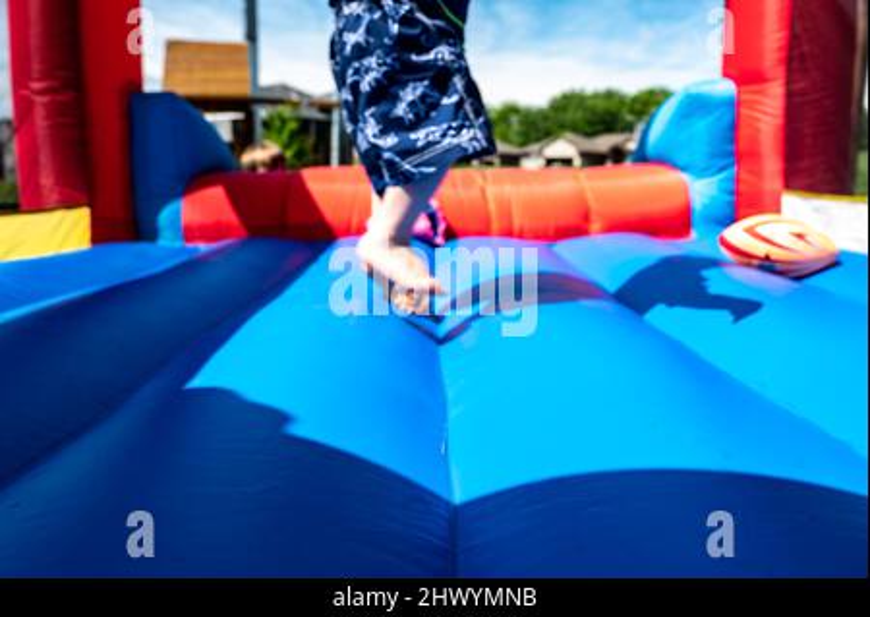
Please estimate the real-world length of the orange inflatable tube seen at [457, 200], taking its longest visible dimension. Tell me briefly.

1.6 m.

